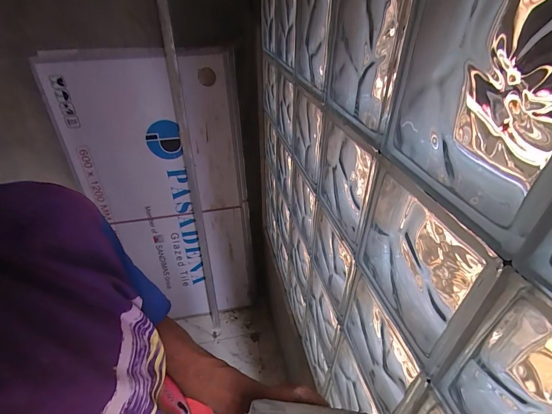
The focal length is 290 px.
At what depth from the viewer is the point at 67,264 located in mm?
189

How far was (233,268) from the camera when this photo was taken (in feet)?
4.51

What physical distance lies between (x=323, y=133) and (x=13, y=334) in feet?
1.72

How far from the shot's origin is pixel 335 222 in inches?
21.30

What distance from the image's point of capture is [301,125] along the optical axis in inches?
26.63

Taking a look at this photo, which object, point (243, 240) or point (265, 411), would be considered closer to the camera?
point (265, 411)

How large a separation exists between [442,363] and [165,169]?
1.06 m

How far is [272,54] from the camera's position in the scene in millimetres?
823

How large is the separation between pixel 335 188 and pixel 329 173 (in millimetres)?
30

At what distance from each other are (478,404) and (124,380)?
0.33 meters

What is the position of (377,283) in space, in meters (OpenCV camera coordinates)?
(0.144, 0.109, 0.418)

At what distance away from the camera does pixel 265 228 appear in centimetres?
141.8

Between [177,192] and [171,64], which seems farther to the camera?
[177,192]

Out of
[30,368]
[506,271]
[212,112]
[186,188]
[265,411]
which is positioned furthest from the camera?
[186,188]

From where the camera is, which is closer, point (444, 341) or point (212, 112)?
point (444, 341)

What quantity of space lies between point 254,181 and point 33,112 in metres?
0.91

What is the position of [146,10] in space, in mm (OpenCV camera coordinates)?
(-373, -568, 850)

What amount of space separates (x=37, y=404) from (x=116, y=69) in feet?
3.33

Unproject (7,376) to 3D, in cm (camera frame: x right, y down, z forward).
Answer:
(-13.1, 8.3, 14.3)

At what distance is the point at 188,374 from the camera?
14.43 inches

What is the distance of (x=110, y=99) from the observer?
0.98m

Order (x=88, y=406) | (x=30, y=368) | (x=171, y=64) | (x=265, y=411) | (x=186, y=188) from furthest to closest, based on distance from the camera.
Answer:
(x=186, y=188)
(x=171, y=64)
(x=265, y=411)
(x=88, y=406)
(x=30, y=368)

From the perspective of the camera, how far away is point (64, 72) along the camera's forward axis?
0.89 metres
